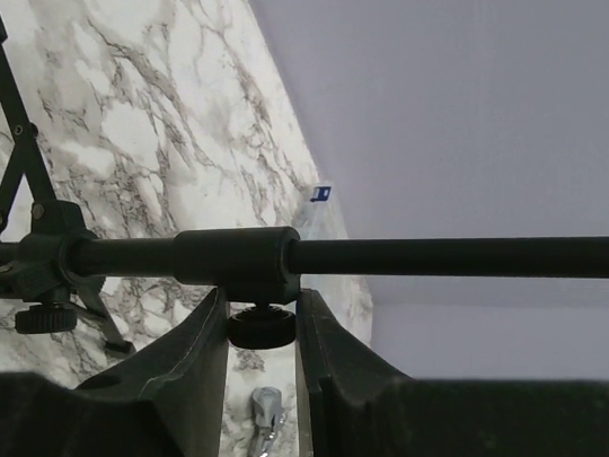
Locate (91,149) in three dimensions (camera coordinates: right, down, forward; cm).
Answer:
(-12.8, -4.8, 26.2)

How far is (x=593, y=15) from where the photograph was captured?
1.497 feet

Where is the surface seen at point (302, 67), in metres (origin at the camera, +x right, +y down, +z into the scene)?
(-0.003, -0.200, 0.554)

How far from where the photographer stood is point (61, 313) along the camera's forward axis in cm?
16.5

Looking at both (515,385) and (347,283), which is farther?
(347,283)

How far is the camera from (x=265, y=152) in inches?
19.95

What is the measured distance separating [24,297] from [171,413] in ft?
0.381

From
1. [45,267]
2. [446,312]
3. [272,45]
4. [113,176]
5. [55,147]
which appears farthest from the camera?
[446,312]

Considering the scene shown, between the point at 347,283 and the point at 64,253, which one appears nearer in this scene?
the point at 64,253

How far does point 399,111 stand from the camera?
593 millimetres

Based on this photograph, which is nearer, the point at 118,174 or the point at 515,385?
the point at 515,385

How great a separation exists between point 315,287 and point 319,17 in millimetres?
357

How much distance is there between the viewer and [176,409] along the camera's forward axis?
6.9 centimetres

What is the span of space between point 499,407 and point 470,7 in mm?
519

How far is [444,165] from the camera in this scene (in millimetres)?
666

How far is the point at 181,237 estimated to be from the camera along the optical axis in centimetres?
14.7

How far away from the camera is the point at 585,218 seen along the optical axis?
72.0 cm

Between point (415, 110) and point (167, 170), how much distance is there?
0.374 metres

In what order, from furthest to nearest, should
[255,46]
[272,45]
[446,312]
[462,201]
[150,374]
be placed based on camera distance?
[446,312] > [462,201] > [272,45] > [255,46] > [150,374]

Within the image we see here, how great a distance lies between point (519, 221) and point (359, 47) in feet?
1.396

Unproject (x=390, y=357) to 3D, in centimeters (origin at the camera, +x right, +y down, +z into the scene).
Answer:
(20.3, 30.4, 104.2)

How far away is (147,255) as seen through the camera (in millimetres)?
149

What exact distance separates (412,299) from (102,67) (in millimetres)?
930
